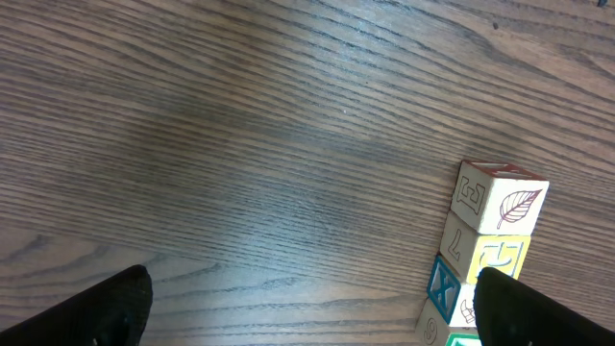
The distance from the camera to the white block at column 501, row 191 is 15.0cm.
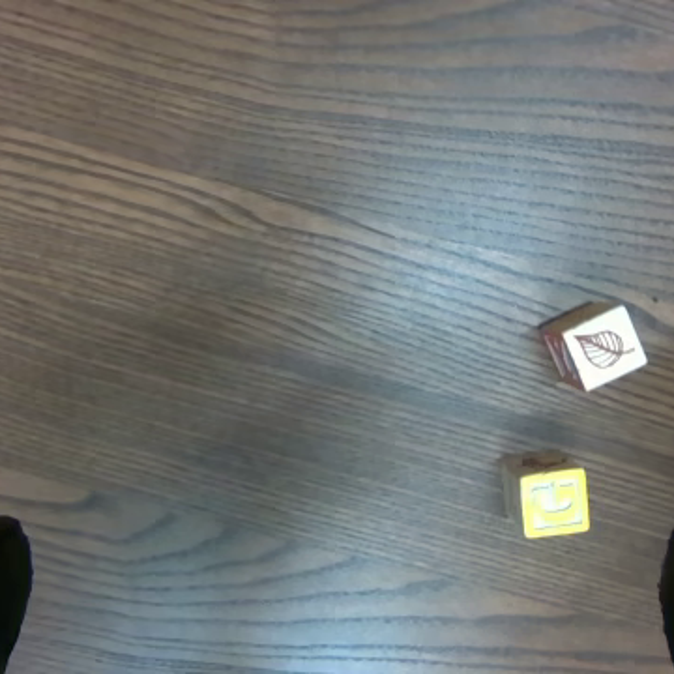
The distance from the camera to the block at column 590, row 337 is 26.7cm.
